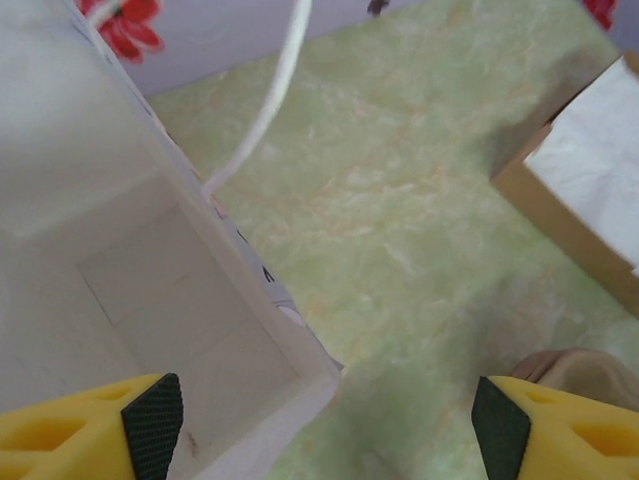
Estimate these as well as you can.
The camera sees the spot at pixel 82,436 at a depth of 6.3 cm.
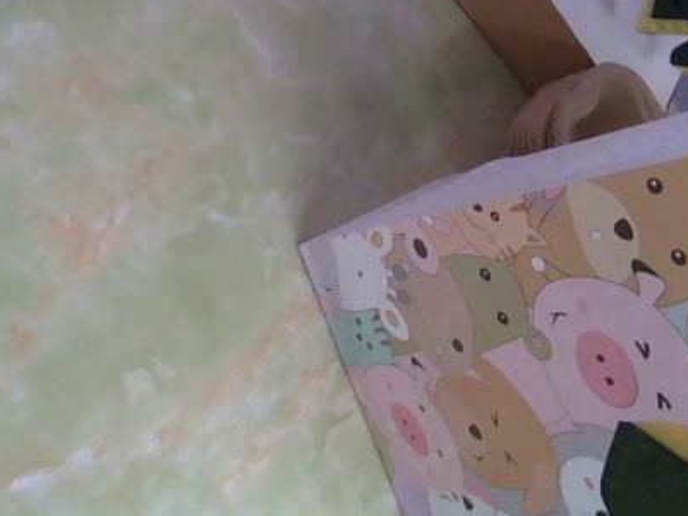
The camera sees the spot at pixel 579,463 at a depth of 26.5 cm.
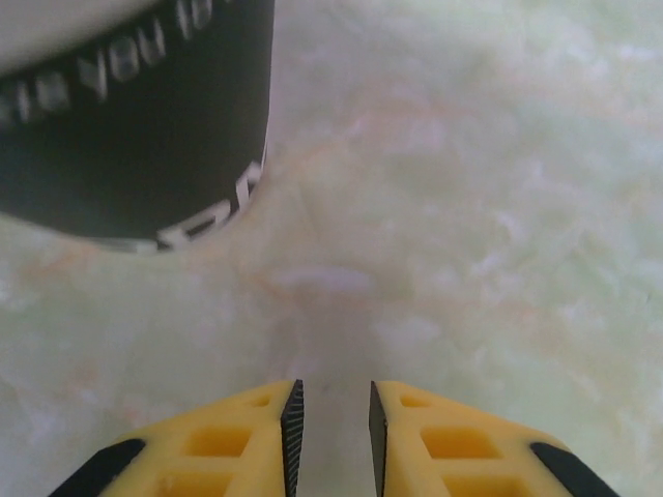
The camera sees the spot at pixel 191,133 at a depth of 6.4 cm.
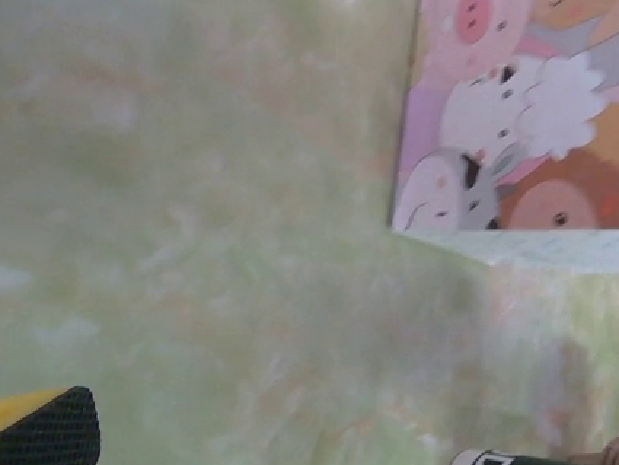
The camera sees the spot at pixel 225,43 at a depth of 21.1 cm.
